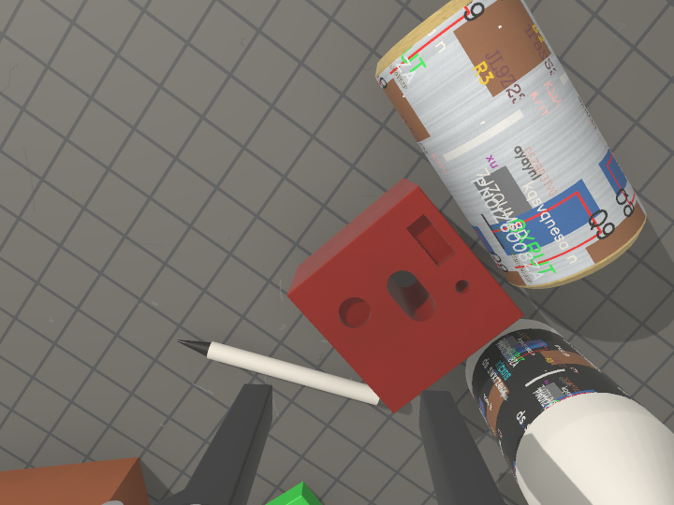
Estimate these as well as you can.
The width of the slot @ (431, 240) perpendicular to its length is 0.4 in.
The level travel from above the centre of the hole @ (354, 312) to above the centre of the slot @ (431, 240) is 1.8 in.
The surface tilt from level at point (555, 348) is 90 deg.
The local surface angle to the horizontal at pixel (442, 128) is 48 deg.
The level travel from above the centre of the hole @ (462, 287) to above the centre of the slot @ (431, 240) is 1.0 in.
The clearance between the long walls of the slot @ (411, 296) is 0.5 in.
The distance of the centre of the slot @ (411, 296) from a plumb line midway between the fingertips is 1.2 in.
